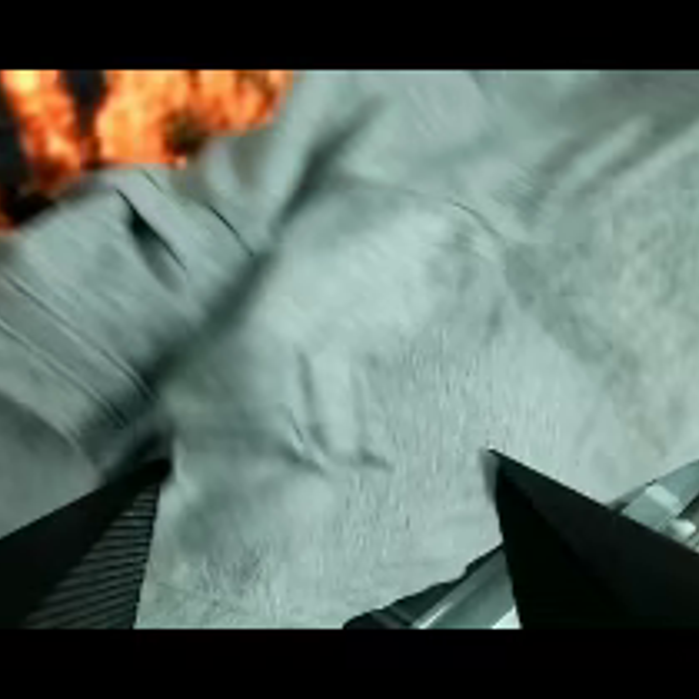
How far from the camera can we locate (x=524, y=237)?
407 millimetres

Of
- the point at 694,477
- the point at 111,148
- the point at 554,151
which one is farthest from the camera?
the point at 694,477

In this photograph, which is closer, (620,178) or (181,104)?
(181,104)

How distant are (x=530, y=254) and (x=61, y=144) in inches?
9.58

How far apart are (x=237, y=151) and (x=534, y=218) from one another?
175 mm

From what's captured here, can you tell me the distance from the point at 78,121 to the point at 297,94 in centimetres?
8.7

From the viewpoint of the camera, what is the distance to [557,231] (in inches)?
16.62

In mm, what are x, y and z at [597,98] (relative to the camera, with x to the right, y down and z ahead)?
(128, -130, 420)

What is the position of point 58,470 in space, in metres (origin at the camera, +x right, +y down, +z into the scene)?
(-0.103, 0.043, 0.278)

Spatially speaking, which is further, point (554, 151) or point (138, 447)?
point (554, 151)

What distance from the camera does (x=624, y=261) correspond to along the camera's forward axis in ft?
1.523

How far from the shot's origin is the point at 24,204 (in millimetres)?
255

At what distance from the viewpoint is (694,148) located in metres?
0.478

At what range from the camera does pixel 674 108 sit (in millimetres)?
459

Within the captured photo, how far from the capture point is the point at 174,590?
12.53 inches

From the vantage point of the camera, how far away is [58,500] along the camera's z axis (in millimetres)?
280

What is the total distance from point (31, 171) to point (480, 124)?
0.674ft

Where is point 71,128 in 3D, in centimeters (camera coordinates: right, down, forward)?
(-9.0, -7.2, 25.9)

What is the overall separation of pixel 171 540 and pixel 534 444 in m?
0.218

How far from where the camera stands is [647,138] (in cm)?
45.0

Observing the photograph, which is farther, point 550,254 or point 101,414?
point 550,254

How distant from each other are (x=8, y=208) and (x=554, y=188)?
0.269m

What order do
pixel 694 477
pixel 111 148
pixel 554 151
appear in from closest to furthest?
pixel 111 148, pixel 554 151, pixel 694 477
